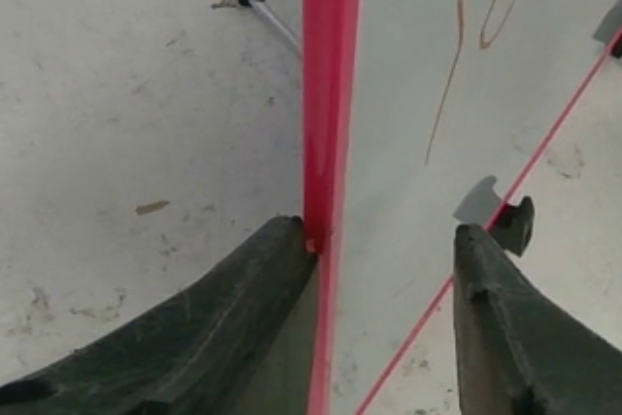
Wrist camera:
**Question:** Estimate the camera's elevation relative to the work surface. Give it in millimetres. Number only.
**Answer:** 318

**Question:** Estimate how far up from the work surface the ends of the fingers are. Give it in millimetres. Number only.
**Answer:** 187

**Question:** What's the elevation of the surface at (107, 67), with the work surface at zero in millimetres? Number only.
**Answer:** 0

